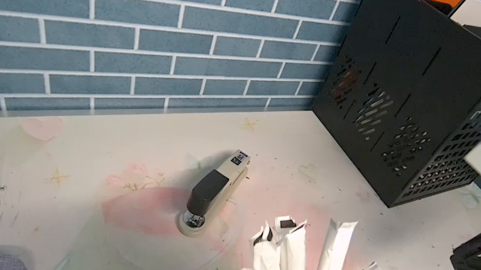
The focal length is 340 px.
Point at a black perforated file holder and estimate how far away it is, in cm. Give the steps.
Pixel: (420, 88)
Edges: (367, 180), (453, 22)
Size in pixels = √((453 − 367)² + (180 − 22)²) = 180 px
Physical size ≈ 26.6 cm
Distance from the camera = focal length × physical size / size in pixels = 340 × 26.6 / 180 = 50.2 cm
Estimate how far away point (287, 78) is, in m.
0.671
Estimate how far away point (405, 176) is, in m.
0.541
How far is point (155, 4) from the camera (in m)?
0.487
